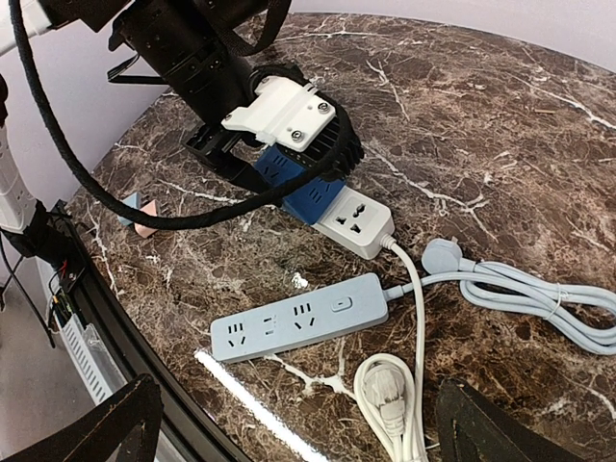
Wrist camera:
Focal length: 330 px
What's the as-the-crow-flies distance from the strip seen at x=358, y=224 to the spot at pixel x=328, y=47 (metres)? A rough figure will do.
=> About 0.42 metres apart.
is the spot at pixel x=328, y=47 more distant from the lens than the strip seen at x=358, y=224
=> Yes
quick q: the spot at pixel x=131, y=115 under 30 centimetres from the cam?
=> No
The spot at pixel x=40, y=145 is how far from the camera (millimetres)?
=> About 568 millimetres from the camera.
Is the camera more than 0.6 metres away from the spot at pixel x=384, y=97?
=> No
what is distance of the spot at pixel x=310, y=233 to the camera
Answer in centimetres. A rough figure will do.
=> The depth is 36 centimetres.
